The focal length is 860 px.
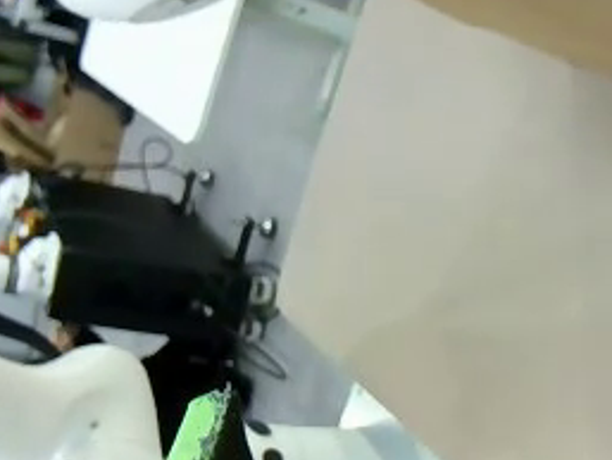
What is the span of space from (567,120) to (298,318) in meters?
0.431

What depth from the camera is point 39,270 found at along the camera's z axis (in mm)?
2864

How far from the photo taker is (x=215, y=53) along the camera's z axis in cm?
161.2

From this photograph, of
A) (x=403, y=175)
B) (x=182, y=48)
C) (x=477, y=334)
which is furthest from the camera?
(x=182, y=48)

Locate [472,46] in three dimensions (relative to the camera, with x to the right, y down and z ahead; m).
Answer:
(0.150, -0.168, 0.769)

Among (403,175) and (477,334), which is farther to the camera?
(403,175)

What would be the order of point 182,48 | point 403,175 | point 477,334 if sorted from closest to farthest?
1. point 477,334
2. point 403,175
3. point 182,48

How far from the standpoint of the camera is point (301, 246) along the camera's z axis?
3.271 ft

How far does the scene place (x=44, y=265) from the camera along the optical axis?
9.374 ft

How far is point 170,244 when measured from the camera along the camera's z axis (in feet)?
10.627

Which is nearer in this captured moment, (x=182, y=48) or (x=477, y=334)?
(x=477, y=334)

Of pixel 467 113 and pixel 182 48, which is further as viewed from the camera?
pixel 182 48

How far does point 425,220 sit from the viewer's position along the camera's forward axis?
78.9cm

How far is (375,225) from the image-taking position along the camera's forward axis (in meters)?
0.866

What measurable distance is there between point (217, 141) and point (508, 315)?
3435 mm

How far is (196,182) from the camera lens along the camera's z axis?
162.94 inches

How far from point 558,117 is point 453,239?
14.9cm

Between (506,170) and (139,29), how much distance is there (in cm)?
166.1

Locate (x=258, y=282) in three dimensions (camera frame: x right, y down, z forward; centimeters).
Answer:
(-18.2, 19.7, 326.8)

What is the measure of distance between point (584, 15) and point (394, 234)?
1.403 feet

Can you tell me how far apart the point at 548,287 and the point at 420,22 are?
13.47 inches

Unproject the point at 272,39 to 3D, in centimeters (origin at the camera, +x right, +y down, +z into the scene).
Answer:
(-15.5, -81.6, 368.4)

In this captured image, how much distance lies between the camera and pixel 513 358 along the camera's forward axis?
0.655 meters
